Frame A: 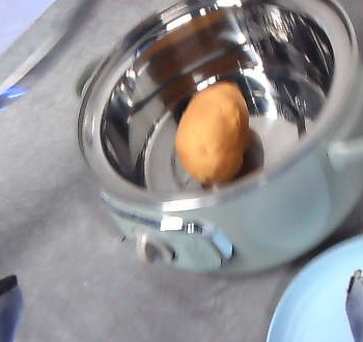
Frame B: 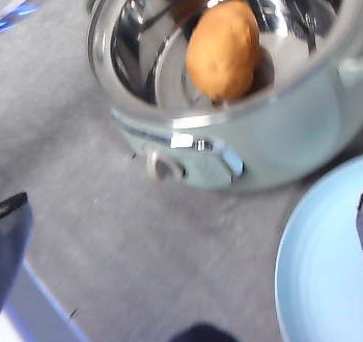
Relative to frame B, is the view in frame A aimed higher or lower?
higher

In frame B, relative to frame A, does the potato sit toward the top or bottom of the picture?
top

